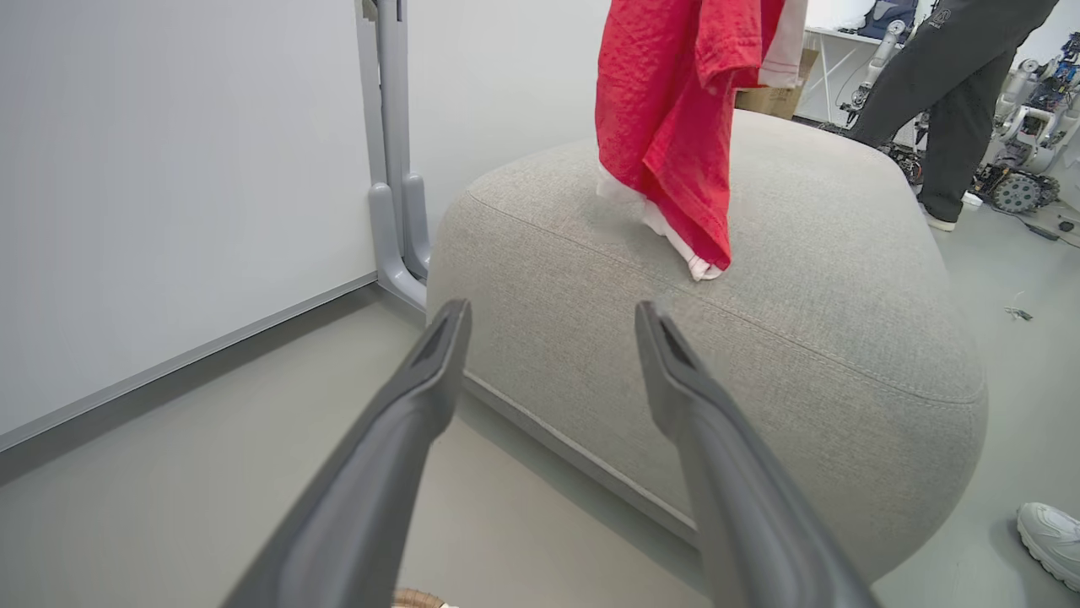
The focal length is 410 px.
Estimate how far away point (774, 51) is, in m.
0.299
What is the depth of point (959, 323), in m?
0.344
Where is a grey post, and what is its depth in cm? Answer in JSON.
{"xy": [397, 168], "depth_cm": 68.2}
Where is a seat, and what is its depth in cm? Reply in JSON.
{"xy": [801, 321], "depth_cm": 32.3}
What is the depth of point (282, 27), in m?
0.460
